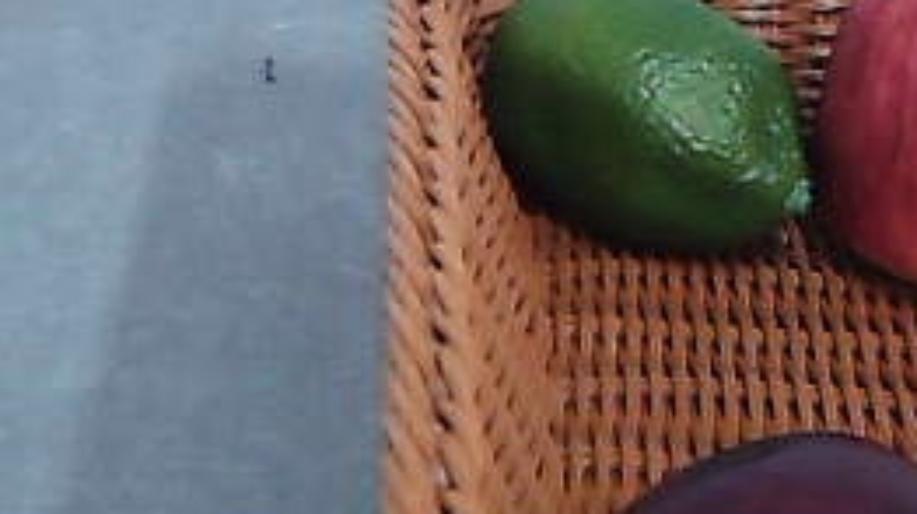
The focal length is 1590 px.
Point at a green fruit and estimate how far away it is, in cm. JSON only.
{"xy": [635, 103], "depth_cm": 34.9}
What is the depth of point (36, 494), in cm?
30.8
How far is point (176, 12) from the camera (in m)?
0.498
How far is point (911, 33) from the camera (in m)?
0.340
